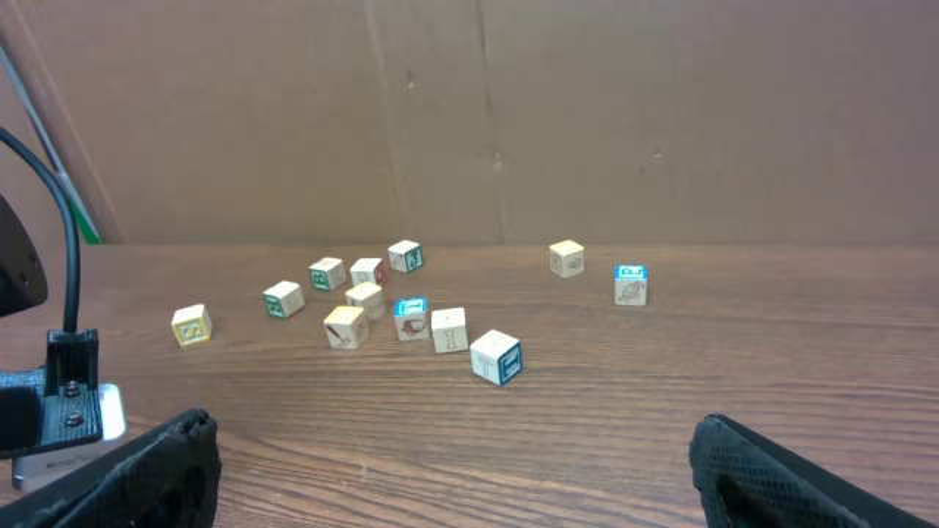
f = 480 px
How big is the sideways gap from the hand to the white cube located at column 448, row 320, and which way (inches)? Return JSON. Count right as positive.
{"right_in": -0.7}
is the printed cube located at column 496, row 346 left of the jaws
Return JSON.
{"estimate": false}
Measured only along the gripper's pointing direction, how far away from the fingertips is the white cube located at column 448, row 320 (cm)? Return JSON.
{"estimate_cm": 30.4}
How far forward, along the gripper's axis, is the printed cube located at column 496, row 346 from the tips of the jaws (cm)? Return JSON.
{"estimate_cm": 25.5}
